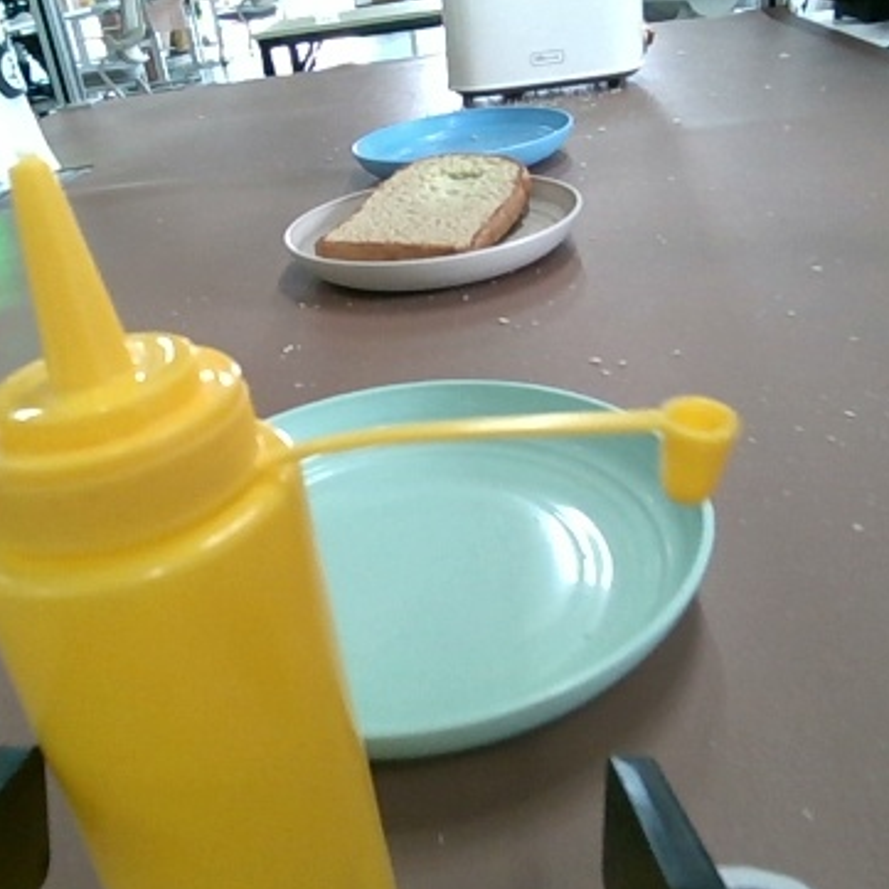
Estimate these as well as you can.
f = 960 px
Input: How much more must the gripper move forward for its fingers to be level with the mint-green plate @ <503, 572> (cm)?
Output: 15.3 cm.
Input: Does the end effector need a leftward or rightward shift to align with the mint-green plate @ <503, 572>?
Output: Right.
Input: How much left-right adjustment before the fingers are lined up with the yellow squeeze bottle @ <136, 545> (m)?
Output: Left by 0.020 m.
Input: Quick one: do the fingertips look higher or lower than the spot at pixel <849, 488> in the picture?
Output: Lower.
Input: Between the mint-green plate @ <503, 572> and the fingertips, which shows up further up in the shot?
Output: The mint-green plate @ <503, 572>.
